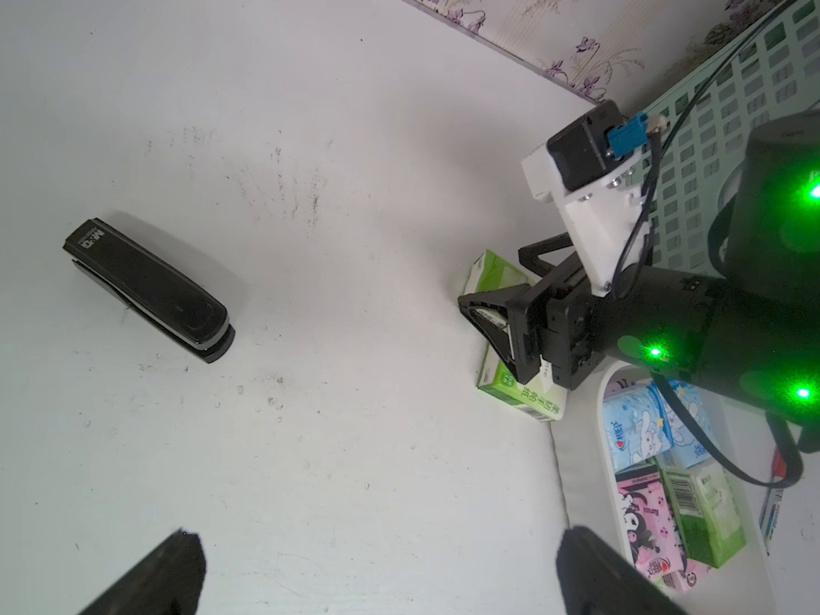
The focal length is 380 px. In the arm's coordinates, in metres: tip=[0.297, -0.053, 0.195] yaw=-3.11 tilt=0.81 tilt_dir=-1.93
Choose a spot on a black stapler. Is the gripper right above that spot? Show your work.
Black stapler: pixel (148, 298)
Spot straight below the gripper: (285, 480)
Offset right in the image ≈ -0.090 m
Offset up in the image ≈ 0.102 m
Image right, in the arm's axes = (cos(yaw), sin(yaw)) = (cos(-3.11), sin(-3.11)) = (-1.000, -0.032)
Image up, in the arm's axes = (-sin(yaw), cos(yaw)) = (0.032, -1.000)
Move = offset right × image right + offset up × image up = -0.090 × (-1.000, -0.032) + 0.102 × (0.032, -1.000) = (0.093, -0.099) m
Target = tip + move = (0.297, -0.053) + (0.093, -0.099) = (0.390, -0.152) m
Distance to move = √(0.093² + (-0.099)²) = 0.136 m
Lined up (within 0.02 m)? 0.136 ≥ 0.02, so no
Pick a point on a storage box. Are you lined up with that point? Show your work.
Storage box: pixel (581, 467)
Spot straight below the gripper: (285, 480)
Offset right in the image ≈ 0.240 m
Offset up in the image ≈ 0.002 m
Image right, in the arm's axes = (cos(yaw), sin(yaw)) = (cos(-3.11), sin(-3.11)) = (-1.000, -0.032)
Image up, in the arm's axes = (-sin(yaw), cos(yaw)) = (0.032, -1.000)
Move = offset right × image right + offset up × image up = 0.240 × (-1.000, -0.032) + 0.002 × (0.032, -1.000) = (-0.240, -0.010) m
Target = tip + move = (0.297, -0.053) + (-0.240, -0.010) = (0.057, -0.063) m
Distance to move = √((-0.240)² + (-0.010)²) = 0.240 m
Lined up (within 0.02 m)? 0.240 ≥ 0.02, so no
